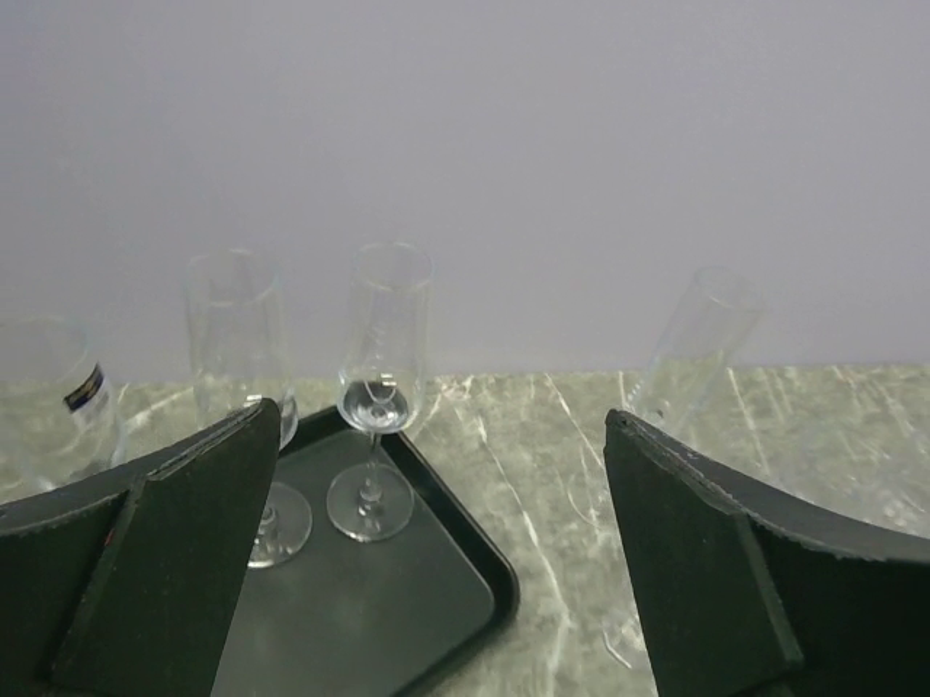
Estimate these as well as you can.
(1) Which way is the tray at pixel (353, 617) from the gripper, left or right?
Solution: Left for the tray at pixel (353, 617).
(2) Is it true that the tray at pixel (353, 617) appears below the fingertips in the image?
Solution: Yes.
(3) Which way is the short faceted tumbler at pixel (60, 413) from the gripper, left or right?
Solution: Left for the short faceted tumbler at pixel (60, 413).
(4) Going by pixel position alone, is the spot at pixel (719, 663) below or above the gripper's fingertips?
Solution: The spot at pixel (719, 663) appears below the gripper's fingertips in the shot.
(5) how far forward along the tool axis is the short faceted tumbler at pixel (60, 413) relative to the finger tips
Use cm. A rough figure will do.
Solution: Roughly 6 centimeters.
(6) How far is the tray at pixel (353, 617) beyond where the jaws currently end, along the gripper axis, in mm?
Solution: 30 millimeters more.
